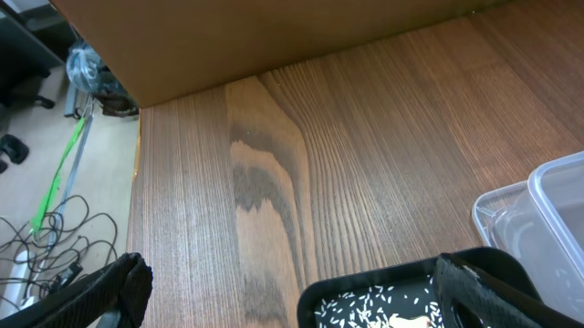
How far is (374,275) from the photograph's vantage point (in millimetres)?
267

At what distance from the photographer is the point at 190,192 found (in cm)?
37.9

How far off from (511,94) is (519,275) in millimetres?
229

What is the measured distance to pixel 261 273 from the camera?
0.313 meters

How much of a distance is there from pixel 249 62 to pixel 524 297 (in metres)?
0.429

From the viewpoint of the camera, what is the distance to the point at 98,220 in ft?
4.308

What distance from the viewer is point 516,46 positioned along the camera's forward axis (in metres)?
0.387

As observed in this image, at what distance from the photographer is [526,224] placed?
0.280 m

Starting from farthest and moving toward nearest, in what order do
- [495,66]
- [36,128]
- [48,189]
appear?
[36,128] > [48,189] > [495,66]

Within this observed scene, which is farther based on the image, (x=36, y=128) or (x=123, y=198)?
(x=36, y=128)

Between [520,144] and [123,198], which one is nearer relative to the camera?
[520,144]

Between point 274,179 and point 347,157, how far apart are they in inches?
3.64

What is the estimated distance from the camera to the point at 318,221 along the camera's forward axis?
1.072 feet

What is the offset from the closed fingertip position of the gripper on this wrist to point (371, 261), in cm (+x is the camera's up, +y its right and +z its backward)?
(-6.4, 8.0, -20.1)

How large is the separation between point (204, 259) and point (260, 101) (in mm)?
226

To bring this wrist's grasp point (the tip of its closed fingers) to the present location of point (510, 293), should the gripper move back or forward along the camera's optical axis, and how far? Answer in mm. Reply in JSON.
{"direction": "back", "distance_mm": 29}

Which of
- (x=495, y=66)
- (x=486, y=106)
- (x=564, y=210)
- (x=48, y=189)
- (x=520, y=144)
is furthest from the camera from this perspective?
(x=48, y=189)

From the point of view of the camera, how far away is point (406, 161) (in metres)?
0.340

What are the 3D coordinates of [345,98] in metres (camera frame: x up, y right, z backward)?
(0.089, 0.071, -0.402)

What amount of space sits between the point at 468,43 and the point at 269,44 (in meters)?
0.276

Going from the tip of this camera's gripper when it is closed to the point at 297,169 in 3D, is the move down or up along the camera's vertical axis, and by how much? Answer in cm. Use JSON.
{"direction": "up", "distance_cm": 2.8}

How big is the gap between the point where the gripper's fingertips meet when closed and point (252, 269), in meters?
0.238

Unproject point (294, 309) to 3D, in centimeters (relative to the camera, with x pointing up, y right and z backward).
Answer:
(-14.2, 0.1, -29.0)

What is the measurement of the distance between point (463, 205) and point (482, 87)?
0.543 ft

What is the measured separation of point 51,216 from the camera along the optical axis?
4.551ft

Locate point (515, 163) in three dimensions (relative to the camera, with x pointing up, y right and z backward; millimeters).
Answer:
(1, 238, -315)
